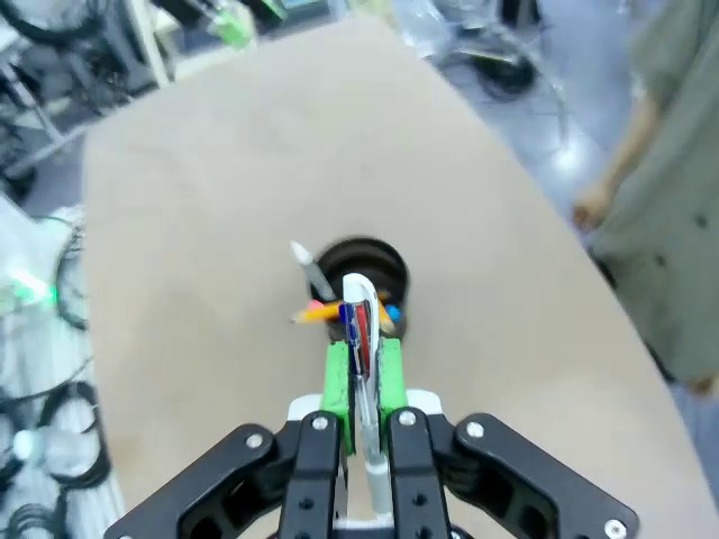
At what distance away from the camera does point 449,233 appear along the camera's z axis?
1.463ft

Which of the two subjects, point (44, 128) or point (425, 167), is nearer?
point (425, 167)

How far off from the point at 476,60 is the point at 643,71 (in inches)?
64.96

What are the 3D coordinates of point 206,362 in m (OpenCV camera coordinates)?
(-0.162, 0.088, 0.401)

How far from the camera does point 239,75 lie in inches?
23.79

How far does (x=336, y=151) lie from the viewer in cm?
51.0

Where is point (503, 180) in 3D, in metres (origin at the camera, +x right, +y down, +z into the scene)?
(0.178, -0.121, 0.473)

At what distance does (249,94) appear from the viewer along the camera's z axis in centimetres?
57.8

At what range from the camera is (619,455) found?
12.69 inches

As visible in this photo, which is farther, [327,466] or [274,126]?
[274,126]

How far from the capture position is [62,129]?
1.945 metres

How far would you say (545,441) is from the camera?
1.115 feet

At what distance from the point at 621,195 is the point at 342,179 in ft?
1.480

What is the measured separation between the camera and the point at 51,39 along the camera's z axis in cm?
146.9

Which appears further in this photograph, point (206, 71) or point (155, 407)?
point (206, 71)

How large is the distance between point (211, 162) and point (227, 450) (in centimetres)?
50.6

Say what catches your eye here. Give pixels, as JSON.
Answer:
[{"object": "holder", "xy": [362, 271]}]

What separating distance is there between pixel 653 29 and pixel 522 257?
1.345 feet
